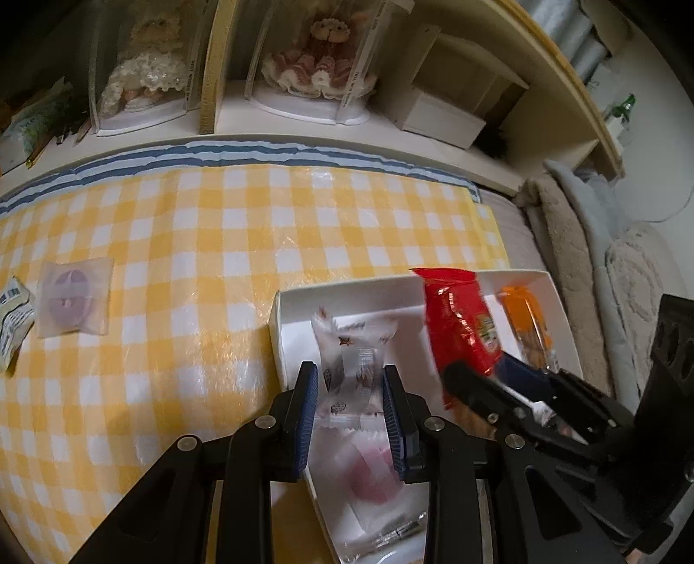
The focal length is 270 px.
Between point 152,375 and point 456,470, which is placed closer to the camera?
point 456,470

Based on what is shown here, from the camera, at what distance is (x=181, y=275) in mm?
130

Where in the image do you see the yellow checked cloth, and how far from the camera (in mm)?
(216, 269), 139 mm

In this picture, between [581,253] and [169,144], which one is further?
[581,253]

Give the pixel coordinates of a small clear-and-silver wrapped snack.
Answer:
(354,355)

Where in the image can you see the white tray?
[277,334]

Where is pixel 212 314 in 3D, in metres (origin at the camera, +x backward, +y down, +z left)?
(-0.132, 0.005, 0.069)

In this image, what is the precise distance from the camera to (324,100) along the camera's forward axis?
0.741 ft

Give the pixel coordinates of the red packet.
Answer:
(464, 321)

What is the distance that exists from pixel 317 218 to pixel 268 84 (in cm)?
18.2

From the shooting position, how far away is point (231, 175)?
16.0 cm

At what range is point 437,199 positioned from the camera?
222 mm

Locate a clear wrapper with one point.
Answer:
[72, 299]

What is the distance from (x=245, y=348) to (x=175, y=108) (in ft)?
0.79

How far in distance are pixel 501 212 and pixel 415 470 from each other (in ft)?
1.22

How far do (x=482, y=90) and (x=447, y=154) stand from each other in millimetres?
164

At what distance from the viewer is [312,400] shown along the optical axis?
0.339 ft

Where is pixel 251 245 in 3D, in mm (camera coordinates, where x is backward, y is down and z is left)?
(-151, -33, 54)

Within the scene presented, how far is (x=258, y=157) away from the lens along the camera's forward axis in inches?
7.02

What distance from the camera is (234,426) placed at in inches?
4.61

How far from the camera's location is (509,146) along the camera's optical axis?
46.9 cm

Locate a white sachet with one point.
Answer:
[11, 316]

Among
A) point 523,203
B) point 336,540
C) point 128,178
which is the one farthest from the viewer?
point 523,203
